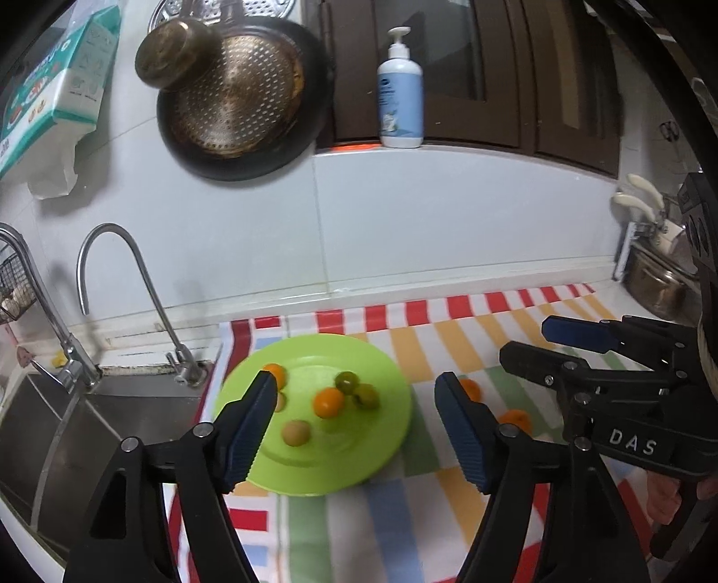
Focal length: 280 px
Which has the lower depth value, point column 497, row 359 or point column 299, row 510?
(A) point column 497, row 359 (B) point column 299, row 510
(B)
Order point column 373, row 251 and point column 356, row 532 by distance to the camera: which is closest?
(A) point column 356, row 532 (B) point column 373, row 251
(A)
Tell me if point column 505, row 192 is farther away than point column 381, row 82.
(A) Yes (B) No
(A)
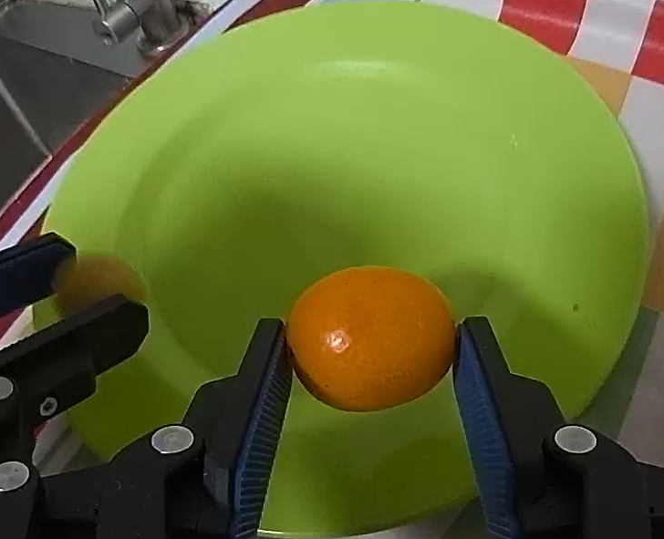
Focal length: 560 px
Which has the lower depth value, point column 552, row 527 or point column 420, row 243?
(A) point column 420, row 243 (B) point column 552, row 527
(B)
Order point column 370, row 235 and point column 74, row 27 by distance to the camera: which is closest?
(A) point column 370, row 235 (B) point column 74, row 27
(A)
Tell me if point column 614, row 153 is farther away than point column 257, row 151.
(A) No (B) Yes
(A)
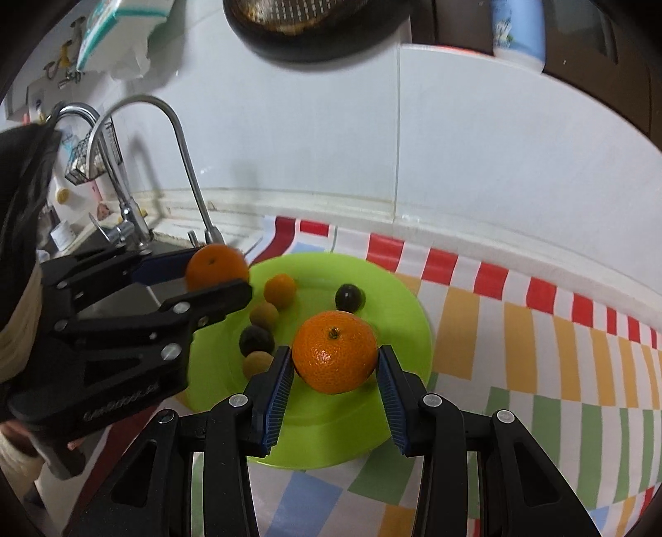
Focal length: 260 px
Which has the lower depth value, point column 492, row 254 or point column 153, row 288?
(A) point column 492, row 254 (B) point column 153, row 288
(A)
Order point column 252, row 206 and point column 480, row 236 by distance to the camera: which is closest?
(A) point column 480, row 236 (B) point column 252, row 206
(A)
